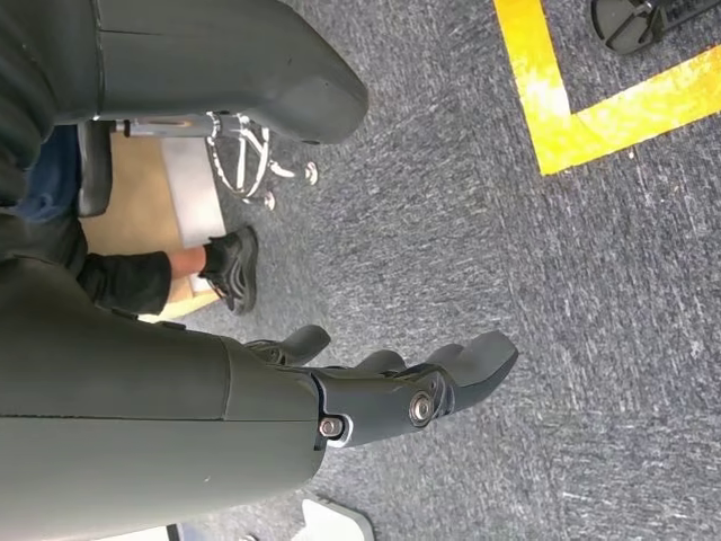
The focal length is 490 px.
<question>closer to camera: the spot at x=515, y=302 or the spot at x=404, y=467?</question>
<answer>The spot at x=515, y=302</answer>
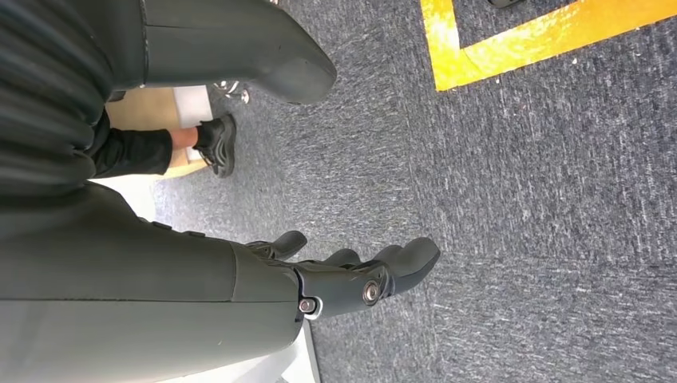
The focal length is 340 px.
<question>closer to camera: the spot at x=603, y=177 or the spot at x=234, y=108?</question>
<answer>The spot at x=603, y=177</answer>
